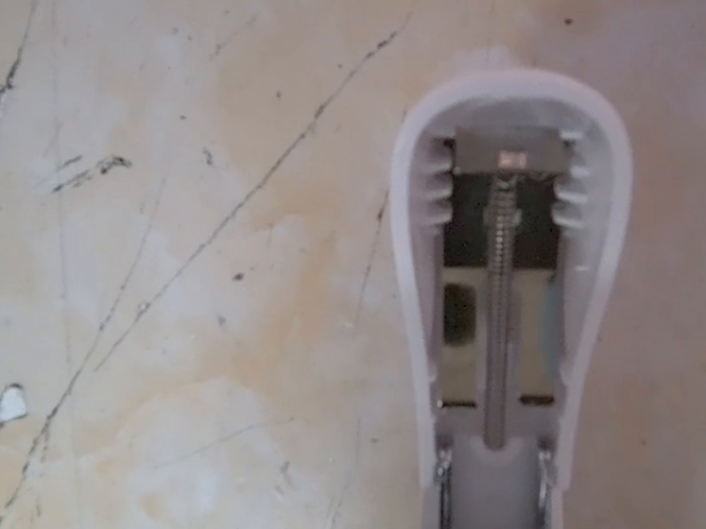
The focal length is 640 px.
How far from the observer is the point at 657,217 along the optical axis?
0.102 metres

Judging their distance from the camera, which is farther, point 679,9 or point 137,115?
point 137,115

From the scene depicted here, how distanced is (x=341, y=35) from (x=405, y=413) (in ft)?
0.211

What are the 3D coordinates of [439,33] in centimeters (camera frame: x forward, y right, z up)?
(11.0, 1.6, 3.8)

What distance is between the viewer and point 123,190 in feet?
0.417

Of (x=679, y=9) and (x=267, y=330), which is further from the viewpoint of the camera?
(x=267, y=330)

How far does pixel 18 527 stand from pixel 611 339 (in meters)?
0.118

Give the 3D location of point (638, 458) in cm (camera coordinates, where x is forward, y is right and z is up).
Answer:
(10.4, 5.0, -3.2)

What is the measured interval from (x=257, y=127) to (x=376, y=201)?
2.5 centimetres

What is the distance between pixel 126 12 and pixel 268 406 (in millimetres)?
73

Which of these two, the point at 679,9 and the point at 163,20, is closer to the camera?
the point at 679,9

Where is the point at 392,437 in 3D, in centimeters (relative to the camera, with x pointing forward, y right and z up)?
(11.5, 0.8, -2.9)

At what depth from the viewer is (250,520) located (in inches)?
4.84

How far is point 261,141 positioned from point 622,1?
0.221 ft

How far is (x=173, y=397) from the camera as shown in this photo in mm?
126

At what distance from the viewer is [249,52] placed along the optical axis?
12.0 centimetres

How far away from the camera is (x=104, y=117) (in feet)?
0.419

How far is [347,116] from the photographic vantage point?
4.54 inches

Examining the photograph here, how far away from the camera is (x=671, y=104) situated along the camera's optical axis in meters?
0.100

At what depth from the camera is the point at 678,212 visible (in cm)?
10.1

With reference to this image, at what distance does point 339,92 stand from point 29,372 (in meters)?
0.078
